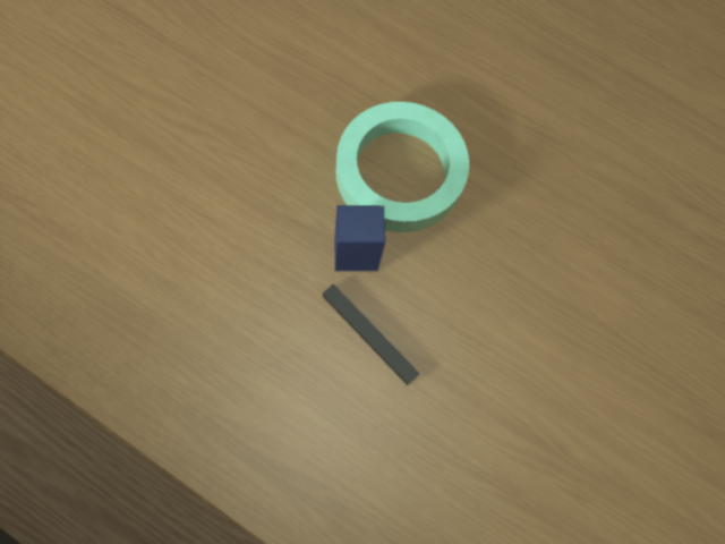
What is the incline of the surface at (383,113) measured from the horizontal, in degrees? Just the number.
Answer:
1
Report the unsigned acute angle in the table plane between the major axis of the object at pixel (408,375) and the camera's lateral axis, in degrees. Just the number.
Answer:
47
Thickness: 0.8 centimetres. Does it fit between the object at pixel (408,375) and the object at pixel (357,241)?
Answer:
yes
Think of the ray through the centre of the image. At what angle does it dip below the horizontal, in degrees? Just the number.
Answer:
71
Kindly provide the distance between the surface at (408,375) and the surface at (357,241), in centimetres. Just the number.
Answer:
11.0
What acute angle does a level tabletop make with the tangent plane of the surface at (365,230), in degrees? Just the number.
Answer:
0
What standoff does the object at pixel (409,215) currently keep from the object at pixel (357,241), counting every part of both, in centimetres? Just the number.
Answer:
0.9
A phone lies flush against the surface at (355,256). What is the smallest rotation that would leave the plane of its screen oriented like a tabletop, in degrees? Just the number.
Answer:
90
